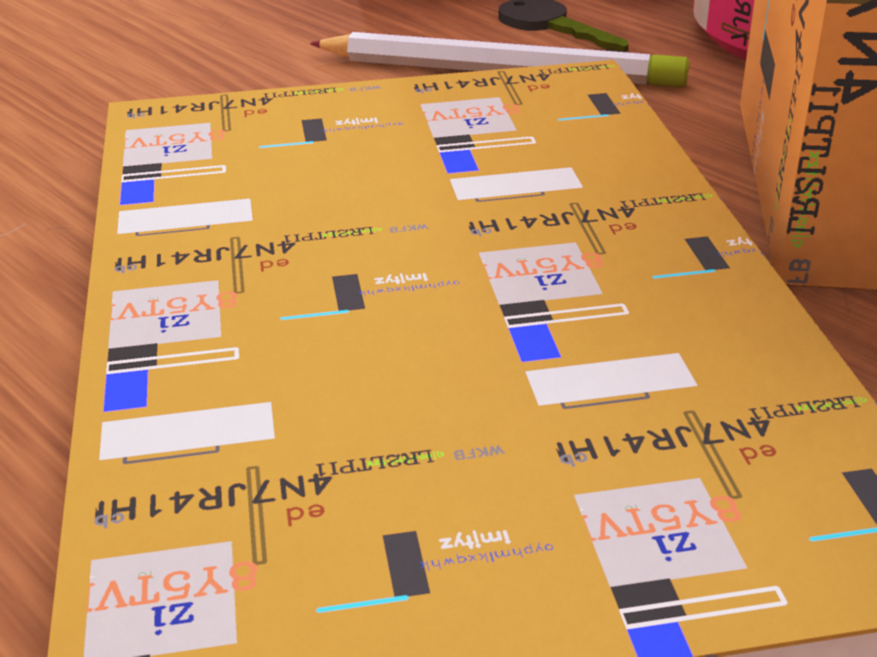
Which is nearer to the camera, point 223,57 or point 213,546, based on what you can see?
point 213,546

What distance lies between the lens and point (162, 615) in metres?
0.174

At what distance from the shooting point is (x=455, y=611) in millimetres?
174

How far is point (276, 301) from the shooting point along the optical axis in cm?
24.0

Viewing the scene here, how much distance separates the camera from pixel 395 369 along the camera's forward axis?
0.221 metres

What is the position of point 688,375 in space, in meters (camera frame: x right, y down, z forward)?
(0.045, 0.008, 0.219)

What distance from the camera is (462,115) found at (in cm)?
30.9

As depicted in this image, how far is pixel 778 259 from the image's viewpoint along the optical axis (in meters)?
0.269

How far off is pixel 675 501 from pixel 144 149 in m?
0.168

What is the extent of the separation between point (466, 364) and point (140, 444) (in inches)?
2.36

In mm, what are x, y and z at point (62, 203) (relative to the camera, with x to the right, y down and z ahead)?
(-95, -32, 306)

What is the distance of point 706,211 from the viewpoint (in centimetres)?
26.7

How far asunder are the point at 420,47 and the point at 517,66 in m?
0.030

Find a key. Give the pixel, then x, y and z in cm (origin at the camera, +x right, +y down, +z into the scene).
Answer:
[555, 21], at (3.8, -10.1, 39.5)

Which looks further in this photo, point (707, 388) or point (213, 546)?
point (707, 388)

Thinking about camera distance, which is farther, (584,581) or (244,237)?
(244,237)

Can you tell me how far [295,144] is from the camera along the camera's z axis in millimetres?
298

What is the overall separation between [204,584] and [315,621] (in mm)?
19
